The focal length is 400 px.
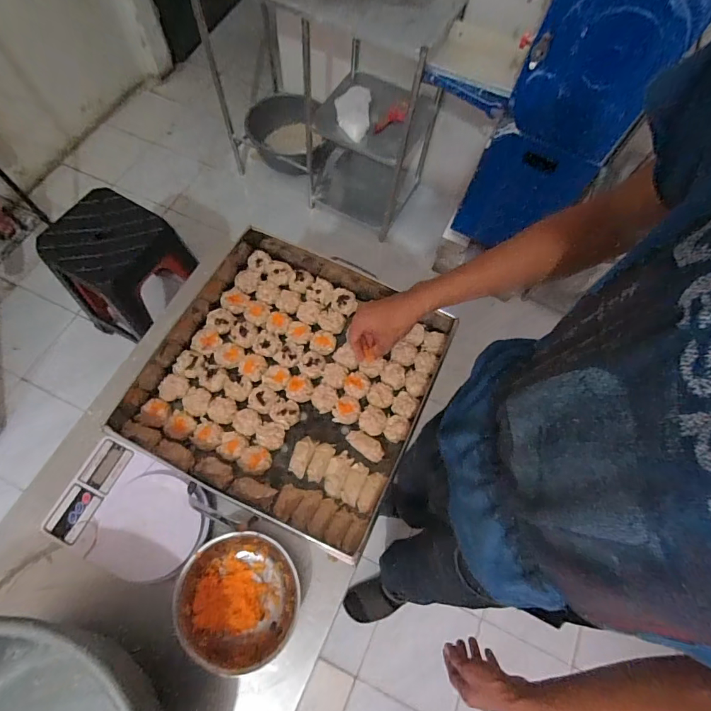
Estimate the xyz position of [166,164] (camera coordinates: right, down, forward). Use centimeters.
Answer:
(-87.8, -88.6, 184.4)

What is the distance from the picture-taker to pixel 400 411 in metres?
0.650

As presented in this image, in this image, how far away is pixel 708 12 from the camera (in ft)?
2.706

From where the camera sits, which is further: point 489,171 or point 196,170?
point 196,170

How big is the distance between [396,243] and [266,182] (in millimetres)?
714

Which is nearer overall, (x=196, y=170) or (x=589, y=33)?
(x=589, y=33)

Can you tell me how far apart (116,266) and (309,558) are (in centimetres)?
99.2

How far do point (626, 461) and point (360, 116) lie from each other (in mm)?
1532

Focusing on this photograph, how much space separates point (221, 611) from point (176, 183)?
72.62 inches

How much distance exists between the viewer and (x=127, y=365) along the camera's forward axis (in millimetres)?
681

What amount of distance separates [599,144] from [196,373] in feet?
4.092

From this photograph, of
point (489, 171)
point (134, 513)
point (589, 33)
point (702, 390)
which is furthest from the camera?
point (489, 171)

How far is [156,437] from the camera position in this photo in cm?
61.4

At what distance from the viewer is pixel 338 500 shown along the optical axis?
60.6 cm

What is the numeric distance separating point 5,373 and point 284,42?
1.588 metres

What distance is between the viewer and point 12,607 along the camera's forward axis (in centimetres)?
53.4

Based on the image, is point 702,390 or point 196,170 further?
point 196,170

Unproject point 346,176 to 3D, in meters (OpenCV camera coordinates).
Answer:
(-0.043, -0.848, 1.881)

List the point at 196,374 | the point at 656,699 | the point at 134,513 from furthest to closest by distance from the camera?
the point at 196,374, the point at 134,513, the point at 656,699

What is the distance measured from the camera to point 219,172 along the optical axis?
1.914 meters

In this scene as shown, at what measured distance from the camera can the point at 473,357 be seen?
1.523m

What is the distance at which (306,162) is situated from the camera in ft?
5.562

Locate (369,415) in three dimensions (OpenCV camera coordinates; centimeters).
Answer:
(2.3, 9.8, 64.7)
